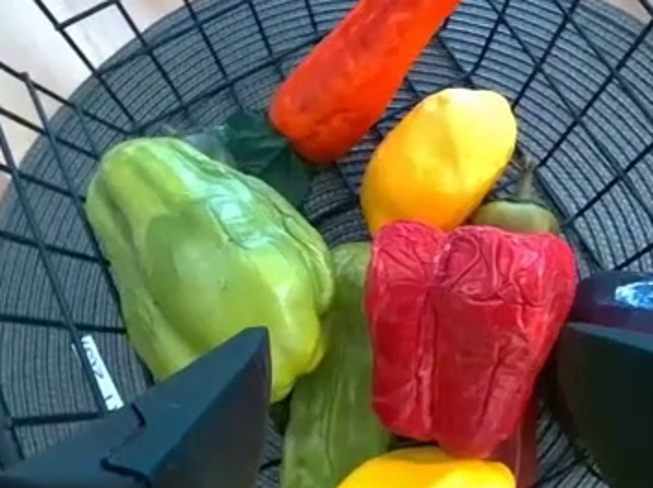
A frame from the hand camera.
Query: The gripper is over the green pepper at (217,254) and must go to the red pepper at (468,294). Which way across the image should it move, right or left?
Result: right
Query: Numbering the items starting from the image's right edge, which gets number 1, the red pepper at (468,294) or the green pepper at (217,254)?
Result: the red pepper
